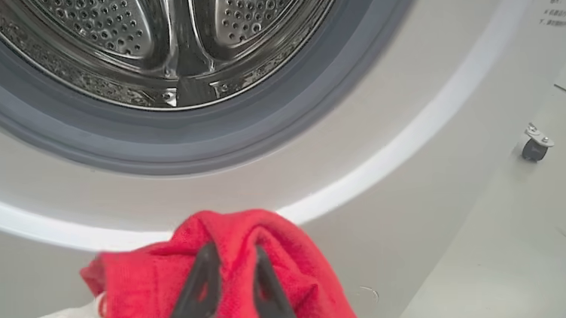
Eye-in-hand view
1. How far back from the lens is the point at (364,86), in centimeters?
27.3
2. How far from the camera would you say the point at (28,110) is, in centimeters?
22.9
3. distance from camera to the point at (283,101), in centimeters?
27.3
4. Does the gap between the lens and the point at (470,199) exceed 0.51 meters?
no
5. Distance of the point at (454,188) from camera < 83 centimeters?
yes
